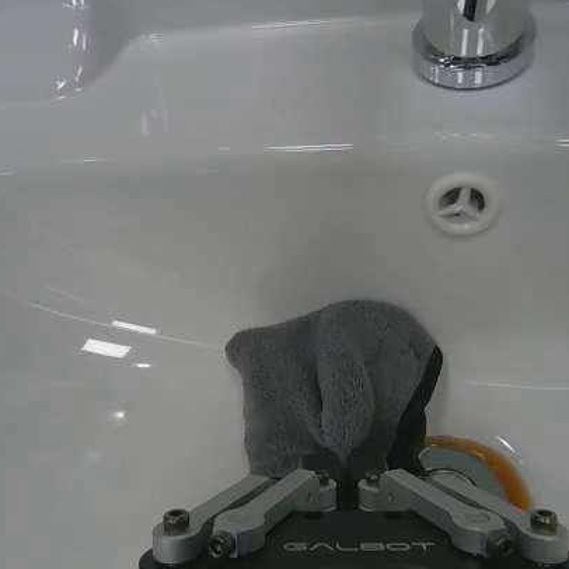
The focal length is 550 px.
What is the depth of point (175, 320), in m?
0.280
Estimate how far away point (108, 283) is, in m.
0.274
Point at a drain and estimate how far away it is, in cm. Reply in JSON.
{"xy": [474, 467], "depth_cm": 26.0}
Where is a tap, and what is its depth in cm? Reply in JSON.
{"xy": [474, 32], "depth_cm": 21.2}
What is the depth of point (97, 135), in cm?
25.4
